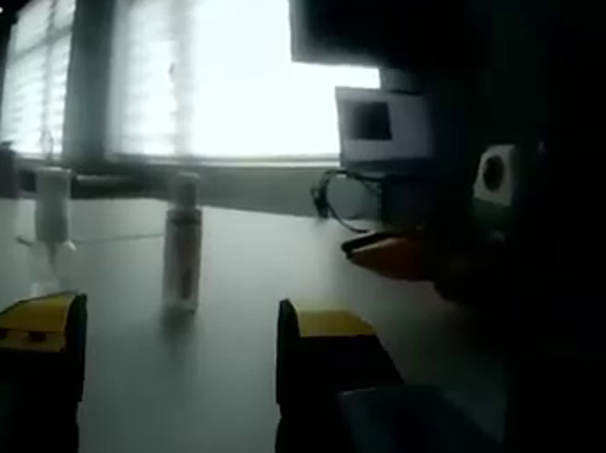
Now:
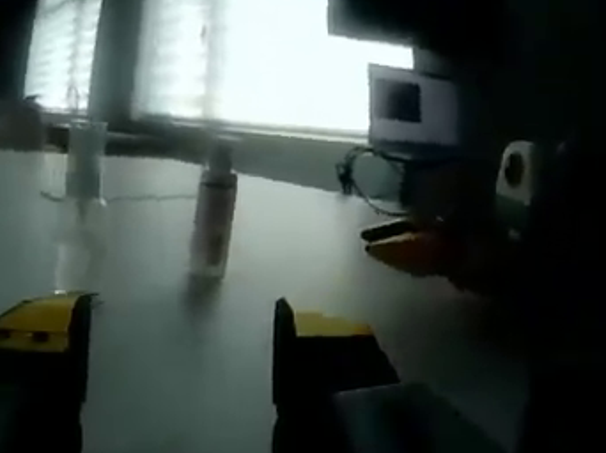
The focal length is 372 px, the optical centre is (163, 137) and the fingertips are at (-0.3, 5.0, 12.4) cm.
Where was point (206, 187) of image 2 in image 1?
[172, 224]
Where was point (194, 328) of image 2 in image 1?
[172, 359]
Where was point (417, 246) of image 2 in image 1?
[401, 251]
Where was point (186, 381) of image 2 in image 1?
[166, 408]
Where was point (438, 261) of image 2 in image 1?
[421, 269]
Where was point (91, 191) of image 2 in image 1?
[60, 235]
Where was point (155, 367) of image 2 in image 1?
[134, 396]
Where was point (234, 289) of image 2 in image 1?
[210, 319]
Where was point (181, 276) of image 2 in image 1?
[156, 311]
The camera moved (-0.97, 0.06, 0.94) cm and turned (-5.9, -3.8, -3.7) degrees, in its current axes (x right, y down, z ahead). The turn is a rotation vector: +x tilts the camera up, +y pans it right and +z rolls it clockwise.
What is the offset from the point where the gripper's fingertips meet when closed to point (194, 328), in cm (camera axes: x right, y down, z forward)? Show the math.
In image 1: (172, 359)
Lens distortion: too large to triangulate
Estimated depth ~ 21.5 cm
Right of the camera ~ 2.0 cm
Down from the camera ~ 12.2 cm
Offset = (right, down, depth) - fingertips = (2.0, 12.2, 21.5) - (-0.3, 5.0, 12.4) = (2.3, 7.2, 9.1) cm
If I closed now, would that point be between the fingertips? no
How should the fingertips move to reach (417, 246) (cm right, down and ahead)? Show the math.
In image 1: (401, 251)
Lens distortion: too large to triangulate
Estimated depth ~ 21.5 cm
Right of the camera ~ 18.5 cm
Down from the camera ~ 8.0 cm
Offset = (right, down, depth) - fingertips = (18.5, 8.0, 21.5) - (-0.3, 5.0, 12.4) = (18.8, 3.0, 9.1) cm
If I closed now, would that point be between the fingertips? no
